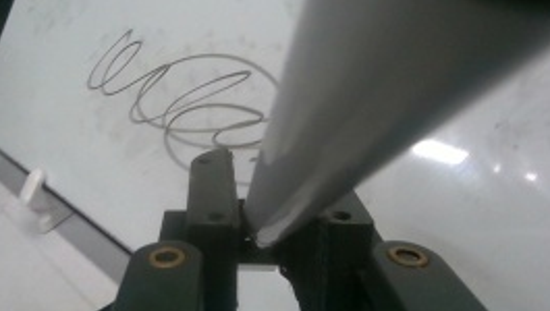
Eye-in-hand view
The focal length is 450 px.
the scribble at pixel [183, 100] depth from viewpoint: 20.4 centimeters
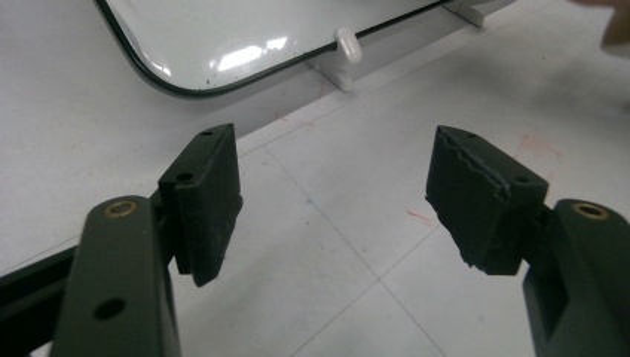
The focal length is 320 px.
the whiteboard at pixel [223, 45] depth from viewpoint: 15.8 centimeters
